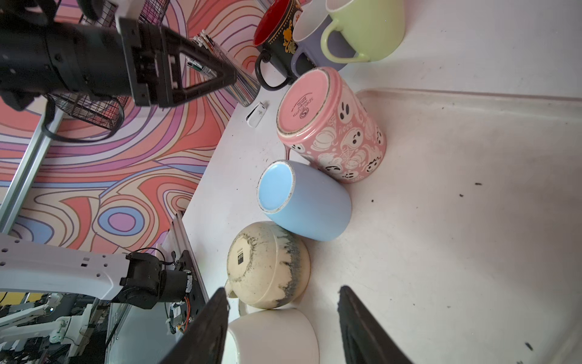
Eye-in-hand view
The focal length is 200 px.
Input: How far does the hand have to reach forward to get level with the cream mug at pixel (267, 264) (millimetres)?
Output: The cream mug at pixel (267, 264) is 103 millimetres ahead.
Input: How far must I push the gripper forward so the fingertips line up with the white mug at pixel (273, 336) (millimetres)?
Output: That'd be 58 millimetres.
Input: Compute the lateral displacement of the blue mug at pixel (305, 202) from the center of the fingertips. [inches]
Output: Approximately 1 inch right.
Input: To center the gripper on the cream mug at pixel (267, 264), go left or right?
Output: Pretty sure it's left.
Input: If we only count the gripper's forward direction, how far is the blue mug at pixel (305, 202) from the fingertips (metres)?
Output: About 0.12 metres along the axis.
